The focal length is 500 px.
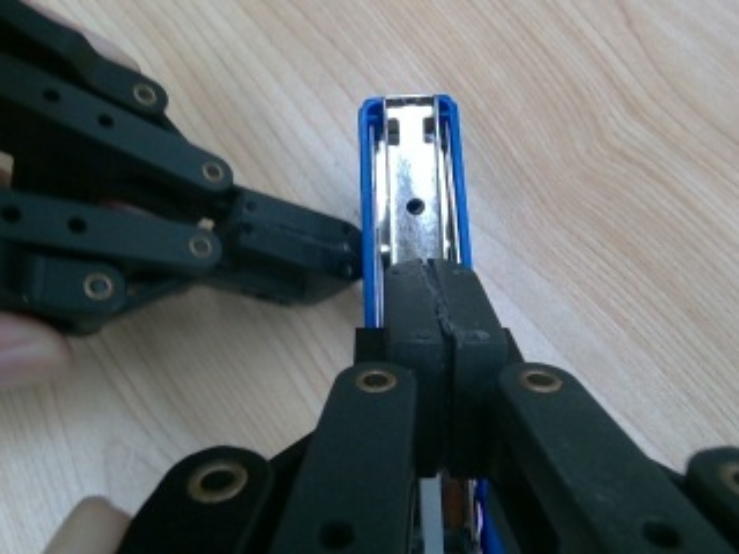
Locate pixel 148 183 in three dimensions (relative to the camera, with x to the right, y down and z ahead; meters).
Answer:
(-0.049, -0.021, 0.114)

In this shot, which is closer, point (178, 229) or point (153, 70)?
point (178, 229)

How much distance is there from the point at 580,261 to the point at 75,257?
0.132 metres

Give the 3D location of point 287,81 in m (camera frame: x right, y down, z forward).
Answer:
(-0.029, -0.070, 0.181)

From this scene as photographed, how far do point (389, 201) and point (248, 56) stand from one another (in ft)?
0.387

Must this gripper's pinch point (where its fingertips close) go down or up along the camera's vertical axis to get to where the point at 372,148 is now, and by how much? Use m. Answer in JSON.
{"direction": "up", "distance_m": 0.034}

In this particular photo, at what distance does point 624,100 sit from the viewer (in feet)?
0.554

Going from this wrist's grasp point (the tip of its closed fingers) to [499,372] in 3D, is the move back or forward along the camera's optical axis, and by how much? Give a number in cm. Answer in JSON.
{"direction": "back", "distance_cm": 4.0}

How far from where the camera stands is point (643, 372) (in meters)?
0.139

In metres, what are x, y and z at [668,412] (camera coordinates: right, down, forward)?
(0.082, 0.037, 0.135)

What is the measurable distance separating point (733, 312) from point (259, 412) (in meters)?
0.140

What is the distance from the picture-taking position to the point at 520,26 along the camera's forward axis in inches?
7.19

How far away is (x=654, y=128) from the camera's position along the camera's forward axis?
16.5 centimetres

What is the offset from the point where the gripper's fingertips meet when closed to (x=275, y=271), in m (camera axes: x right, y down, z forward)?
(-0.035, -0.008, 0.010)

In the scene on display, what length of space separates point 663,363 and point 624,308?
0.019 m

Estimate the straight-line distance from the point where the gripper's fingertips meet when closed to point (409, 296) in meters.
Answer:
0.027

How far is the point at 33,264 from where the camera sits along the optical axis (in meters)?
0.090

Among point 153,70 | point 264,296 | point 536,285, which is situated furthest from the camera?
point 153,70

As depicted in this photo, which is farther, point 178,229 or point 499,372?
point 178,229

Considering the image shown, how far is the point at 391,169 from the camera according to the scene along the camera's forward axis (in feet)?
0.330

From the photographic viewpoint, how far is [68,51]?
0.101 meters

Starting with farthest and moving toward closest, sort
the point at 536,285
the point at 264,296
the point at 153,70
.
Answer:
1. the point at 153,70
2. the point at 536,285
3. the point at 264,296

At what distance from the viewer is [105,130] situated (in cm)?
10.4

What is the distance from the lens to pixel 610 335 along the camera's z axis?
0.143 metres

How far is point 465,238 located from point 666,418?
8.6 centimetres

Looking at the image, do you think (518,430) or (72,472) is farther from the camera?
(72,472)

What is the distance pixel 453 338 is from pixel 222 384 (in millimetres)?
93
